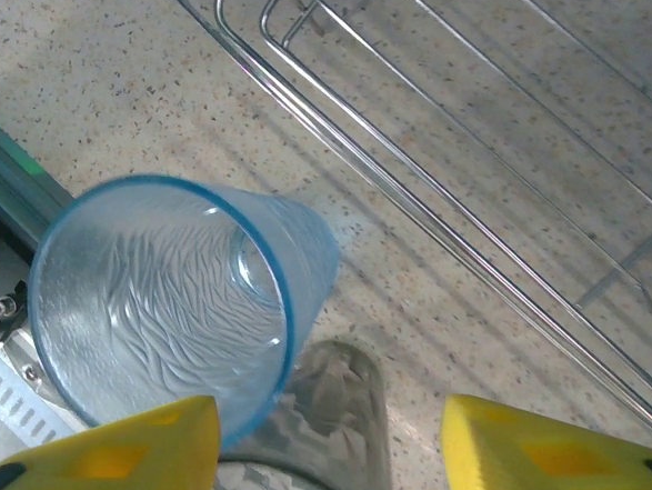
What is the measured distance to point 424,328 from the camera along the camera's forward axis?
24.7 cm

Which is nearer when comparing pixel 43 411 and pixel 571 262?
pixel 571 262

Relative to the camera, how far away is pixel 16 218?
0.286 meters

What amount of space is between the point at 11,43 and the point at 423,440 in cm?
35.5

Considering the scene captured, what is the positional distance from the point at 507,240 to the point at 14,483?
22.8 cm

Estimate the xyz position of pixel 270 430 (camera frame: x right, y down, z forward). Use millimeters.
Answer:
(-17, 58, 135)

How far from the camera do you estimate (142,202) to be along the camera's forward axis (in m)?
0.142

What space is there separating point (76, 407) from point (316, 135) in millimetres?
176

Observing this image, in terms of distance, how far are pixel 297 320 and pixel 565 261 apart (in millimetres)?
175

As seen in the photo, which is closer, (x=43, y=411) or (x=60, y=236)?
(x=60, y=236)

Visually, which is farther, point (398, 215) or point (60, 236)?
point (398, 215)

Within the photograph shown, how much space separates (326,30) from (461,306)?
6.65 inches

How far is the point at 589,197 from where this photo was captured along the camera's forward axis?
0.224 m

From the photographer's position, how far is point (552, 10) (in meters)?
0.218

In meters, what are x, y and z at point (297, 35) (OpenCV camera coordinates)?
(-0.016, -0.116, 0.242)

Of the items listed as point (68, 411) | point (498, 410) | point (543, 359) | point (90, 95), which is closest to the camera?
point (498, 410)

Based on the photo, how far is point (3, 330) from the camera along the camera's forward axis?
0.958ft

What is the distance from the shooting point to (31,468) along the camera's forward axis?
0.061 meters

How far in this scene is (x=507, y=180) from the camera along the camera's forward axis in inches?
9.07

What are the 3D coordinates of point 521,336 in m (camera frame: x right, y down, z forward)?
(0.107, 0.050, 0.238)

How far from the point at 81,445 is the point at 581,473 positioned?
0.076 m

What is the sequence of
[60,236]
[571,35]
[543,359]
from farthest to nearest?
[543,359] → [571,35] → [60,236]

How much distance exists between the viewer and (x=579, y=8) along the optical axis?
21.5 cm
